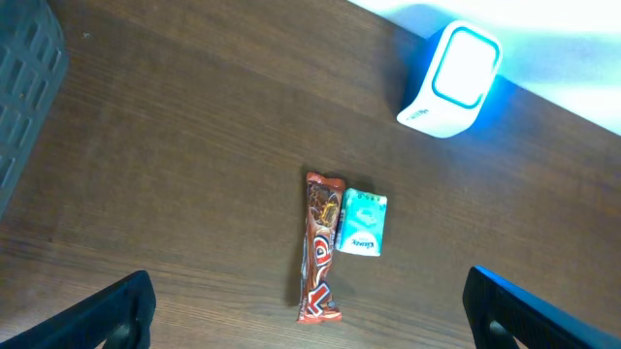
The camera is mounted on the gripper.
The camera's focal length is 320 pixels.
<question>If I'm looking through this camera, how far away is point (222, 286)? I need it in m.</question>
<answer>0.354</answer>
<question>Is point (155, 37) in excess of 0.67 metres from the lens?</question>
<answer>nope</answer>
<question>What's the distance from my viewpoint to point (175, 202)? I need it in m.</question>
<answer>0.349</answer>
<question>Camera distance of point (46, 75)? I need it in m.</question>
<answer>0.279</answer>
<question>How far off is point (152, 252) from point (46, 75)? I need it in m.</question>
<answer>0.194</answer>
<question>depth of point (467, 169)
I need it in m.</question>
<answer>0.472</answer>
